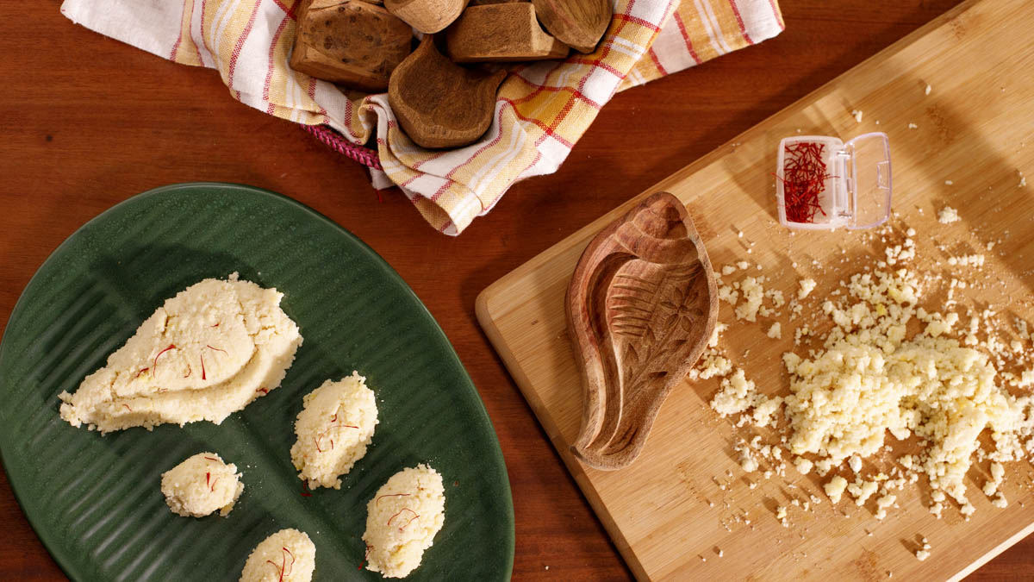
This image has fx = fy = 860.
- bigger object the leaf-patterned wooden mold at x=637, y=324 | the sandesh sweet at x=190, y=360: The leaf-patterned wooden mold.
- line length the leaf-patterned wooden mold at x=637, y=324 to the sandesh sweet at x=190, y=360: 203 mm.
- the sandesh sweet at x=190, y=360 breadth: 60 mm.
